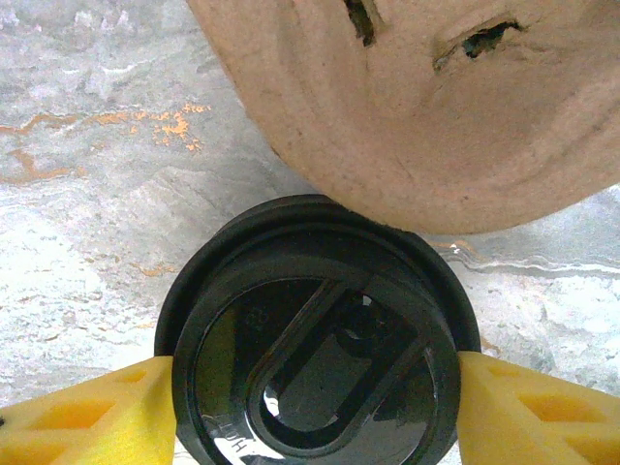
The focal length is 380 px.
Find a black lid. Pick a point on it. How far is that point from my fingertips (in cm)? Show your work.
Where the fingertips would meet: at (315, 376), depth ≈ 9.3 cm
Black lid: at (322, 322), depth ≈ 8.6 cm
Ahead = object depth - fingertip depth = 8.6 - 9.3 = -0.7 cm
Right of the fingertips ≈ 0.1 cm
Down from the fingertips ≈ -1.5 cm
Distance = √(ahead² + right² + down²) = √((-0.7)² + 0.1² + (-1.5)²) = 1.7 cm
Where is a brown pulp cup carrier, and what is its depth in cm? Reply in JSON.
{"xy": [450, 144], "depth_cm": 6.7}
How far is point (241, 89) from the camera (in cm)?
5.6
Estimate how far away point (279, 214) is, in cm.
9.7
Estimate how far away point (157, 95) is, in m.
0.12
